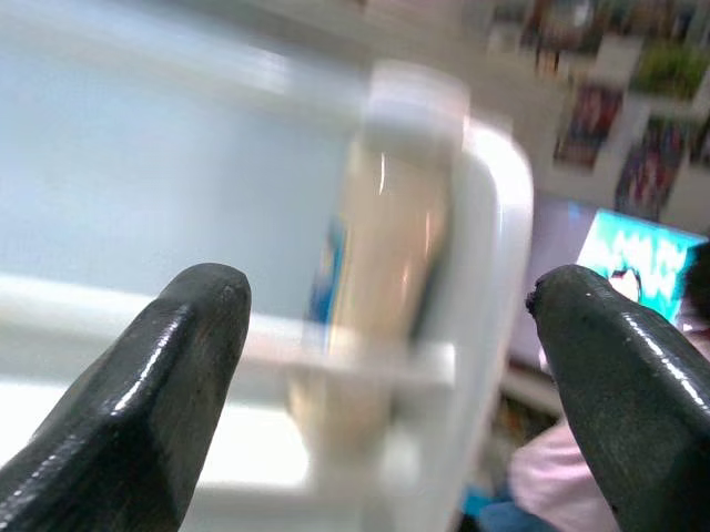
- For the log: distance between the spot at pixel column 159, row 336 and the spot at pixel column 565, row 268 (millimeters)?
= 81
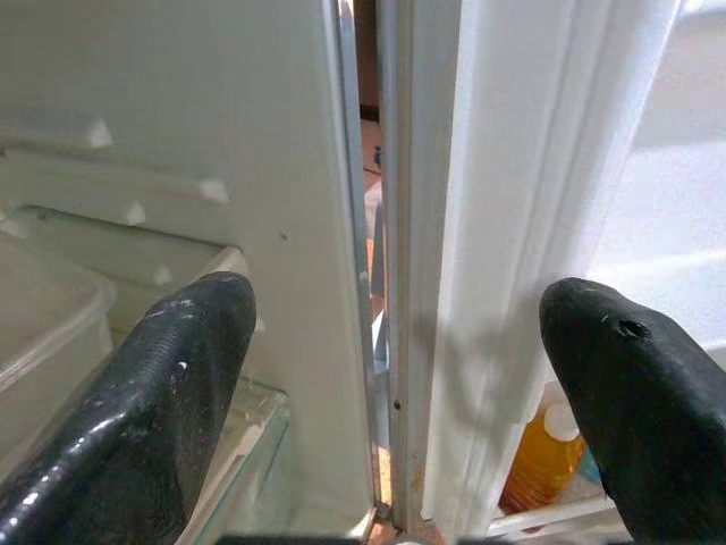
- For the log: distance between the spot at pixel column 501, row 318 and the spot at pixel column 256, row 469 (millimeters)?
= 290
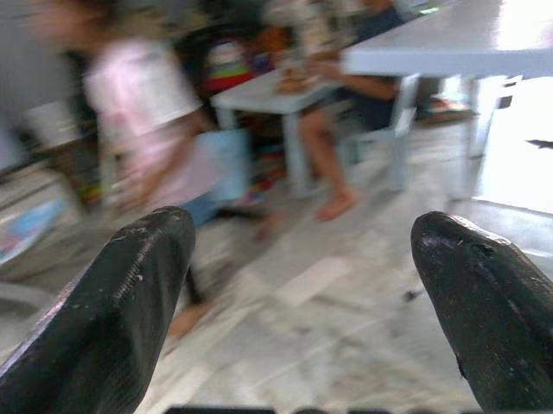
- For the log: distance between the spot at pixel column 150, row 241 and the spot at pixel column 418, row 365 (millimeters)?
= 977
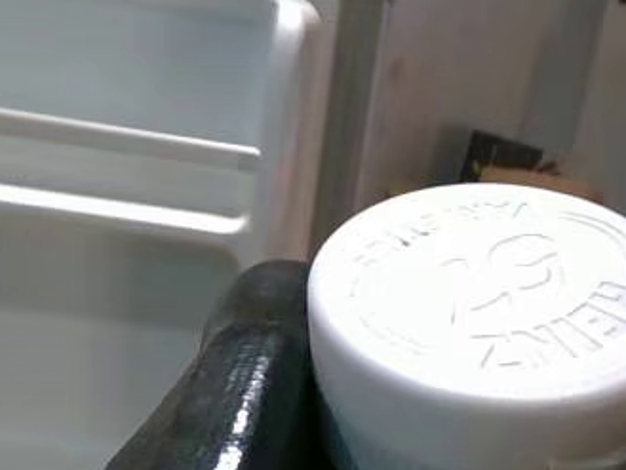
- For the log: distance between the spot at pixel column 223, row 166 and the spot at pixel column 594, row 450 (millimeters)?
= 383
